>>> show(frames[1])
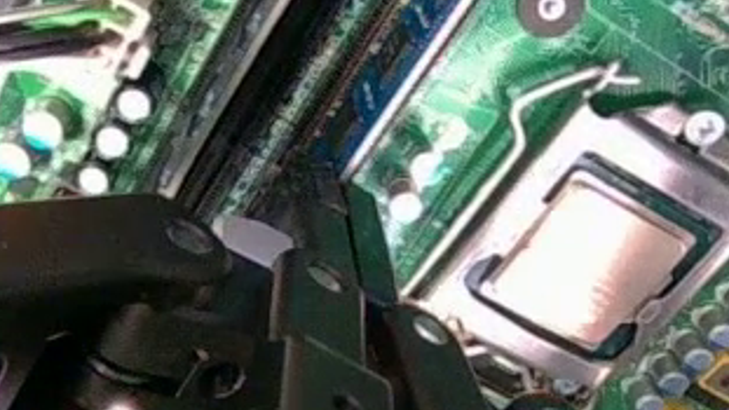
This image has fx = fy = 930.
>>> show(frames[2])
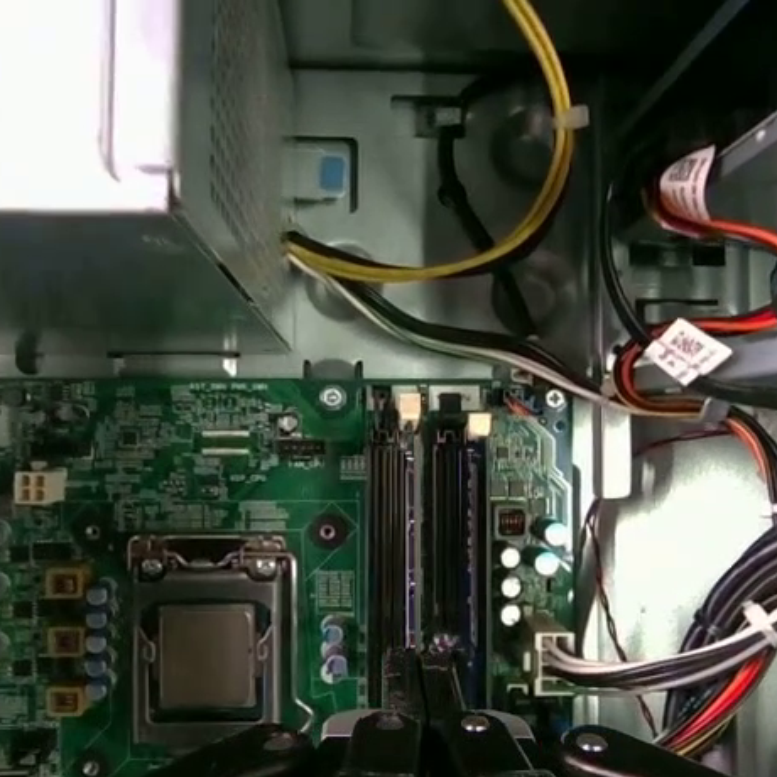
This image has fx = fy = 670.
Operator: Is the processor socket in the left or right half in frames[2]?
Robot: left
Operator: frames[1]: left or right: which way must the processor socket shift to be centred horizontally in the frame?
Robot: left
